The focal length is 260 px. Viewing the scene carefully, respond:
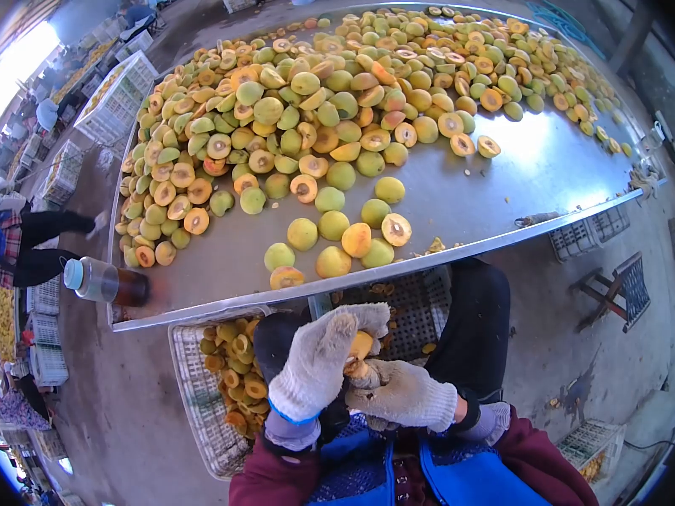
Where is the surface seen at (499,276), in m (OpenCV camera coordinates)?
(0.307, 0.044, 0.419)

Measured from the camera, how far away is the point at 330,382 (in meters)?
0.216

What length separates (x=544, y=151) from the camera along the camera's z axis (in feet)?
1.729

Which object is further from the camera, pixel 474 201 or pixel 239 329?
pixel 239 329

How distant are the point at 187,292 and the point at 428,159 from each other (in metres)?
0.659

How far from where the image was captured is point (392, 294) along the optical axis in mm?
859

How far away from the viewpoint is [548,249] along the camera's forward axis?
0.848 metres

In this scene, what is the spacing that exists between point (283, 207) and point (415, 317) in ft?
1.877

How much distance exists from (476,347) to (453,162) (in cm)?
40.8

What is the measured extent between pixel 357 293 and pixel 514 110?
0.805m

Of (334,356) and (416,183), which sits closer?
(334,356)

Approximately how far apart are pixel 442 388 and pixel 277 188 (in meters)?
0.493

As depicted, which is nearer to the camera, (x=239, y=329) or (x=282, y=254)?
(x=282, y=254)

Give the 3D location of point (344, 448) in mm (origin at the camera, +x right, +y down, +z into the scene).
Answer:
(12, 305, 320)

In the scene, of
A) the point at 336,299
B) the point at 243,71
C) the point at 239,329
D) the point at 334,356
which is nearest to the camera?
the point at 334,356

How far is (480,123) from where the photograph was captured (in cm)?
55.3

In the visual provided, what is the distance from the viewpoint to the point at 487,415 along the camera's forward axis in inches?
9.36

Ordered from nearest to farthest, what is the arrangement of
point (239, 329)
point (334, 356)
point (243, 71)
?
1. point (334, 356)
2. point (243, 71)
3. point (239, 329)

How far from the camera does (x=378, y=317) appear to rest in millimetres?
251

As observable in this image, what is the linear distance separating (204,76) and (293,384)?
1.003 m

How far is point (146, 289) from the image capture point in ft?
1.820

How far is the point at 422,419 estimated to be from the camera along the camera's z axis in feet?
0.731

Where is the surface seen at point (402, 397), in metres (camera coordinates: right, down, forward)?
(0.067, 0.149, 0.232)
